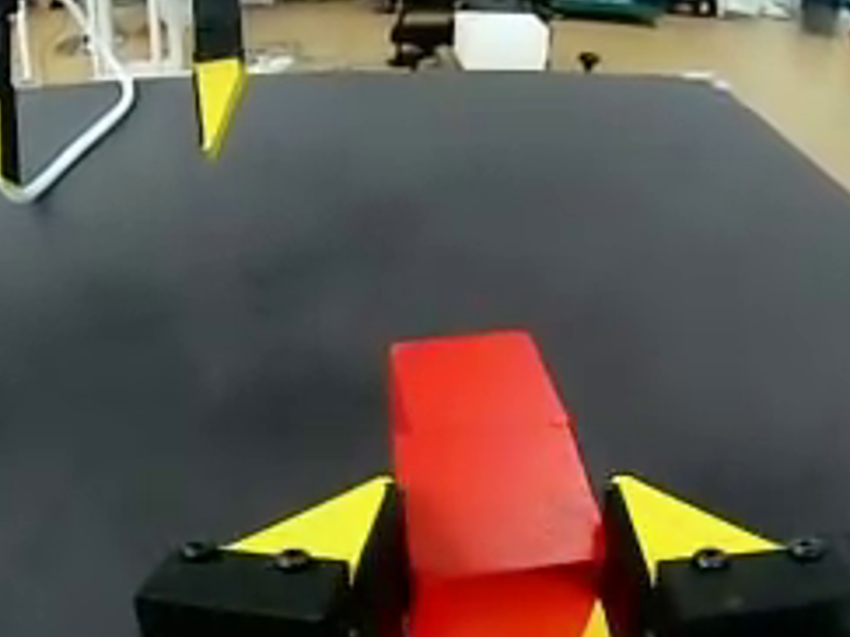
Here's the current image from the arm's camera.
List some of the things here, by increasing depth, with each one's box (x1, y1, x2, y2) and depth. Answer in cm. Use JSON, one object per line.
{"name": "yellow block", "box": [227, 476, 392, 567], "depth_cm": 8.9}
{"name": "yellow block", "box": [192, 60, 245, 154], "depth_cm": 27.3}

